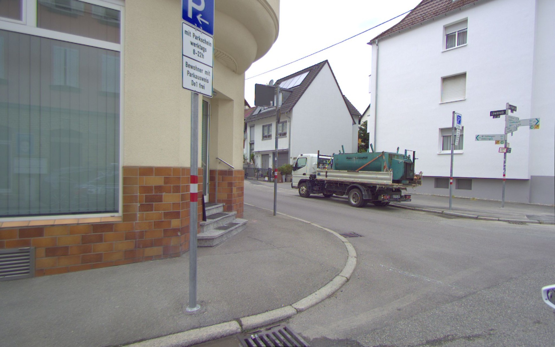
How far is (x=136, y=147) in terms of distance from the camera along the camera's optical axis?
3.98 meters

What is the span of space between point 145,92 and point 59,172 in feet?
5.10

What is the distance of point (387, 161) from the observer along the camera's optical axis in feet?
36.2

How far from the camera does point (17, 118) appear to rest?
12.1 feet

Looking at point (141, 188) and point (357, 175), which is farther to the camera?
point (357, 175)

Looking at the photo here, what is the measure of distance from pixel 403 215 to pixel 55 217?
29.2ft

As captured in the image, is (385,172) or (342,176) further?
(342,176)

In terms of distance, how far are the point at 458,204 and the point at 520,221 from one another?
110 inches

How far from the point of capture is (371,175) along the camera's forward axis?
36.1ft

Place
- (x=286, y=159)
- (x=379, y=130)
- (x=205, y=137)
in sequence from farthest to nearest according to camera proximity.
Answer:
1. (x=286, y=159)
2. (x=379, y=130)
3. (x=205, y=137)

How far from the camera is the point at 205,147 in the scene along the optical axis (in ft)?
19.5

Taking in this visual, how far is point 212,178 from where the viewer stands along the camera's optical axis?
6.14 m

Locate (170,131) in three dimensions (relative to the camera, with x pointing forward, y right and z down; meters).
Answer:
(4.20, -1.62, -0.63)

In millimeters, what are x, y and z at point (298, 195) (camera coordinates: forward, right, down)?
(13877, 913, 947)

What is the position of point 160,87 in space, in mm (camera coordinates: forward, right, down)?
(4099, -1719, -1216)

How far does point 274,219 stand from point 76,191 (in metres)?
4.36

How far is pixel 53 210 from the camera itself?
12.3 feet

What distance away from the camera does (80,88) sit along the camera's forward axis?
3.97m

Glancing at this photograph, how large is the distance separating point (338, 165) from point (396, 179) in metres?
2.53

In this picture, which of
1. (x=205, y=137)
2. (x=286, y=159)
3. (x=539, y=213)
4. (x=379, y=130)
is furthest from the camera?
(x=286, y=159)

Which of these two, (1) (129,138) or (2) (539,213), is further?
(2) (539,213)

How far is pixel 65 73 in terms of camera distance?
3932 mm

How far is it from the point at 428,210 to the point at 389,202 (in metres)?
1.97
